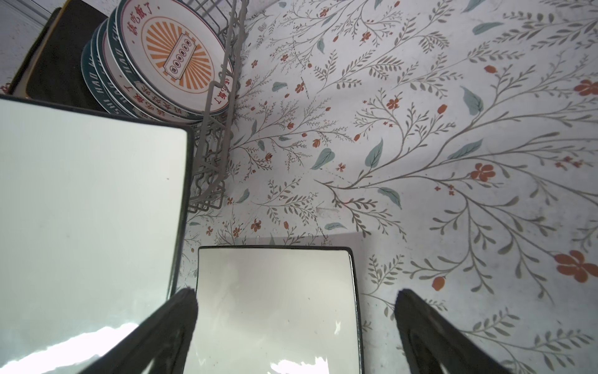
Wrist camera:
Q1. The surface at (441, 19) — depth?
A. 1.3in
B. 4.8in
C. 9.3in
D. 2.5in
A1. C

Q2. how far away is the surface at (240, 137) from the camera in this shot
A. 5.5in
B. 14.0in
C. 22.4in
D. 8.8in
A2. B

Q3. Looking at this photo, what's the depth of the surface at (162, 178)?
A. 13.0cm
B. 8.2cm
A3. A

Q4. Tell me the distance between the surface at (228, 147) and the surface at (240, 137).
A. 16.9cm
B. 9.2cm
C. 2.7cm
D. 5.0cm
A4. C

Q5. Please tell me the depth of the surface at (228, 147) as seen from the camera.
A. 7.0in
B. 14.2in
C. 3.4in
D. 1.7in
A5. B

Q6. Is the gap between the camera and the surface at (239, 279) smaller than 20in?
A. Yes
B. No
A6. A

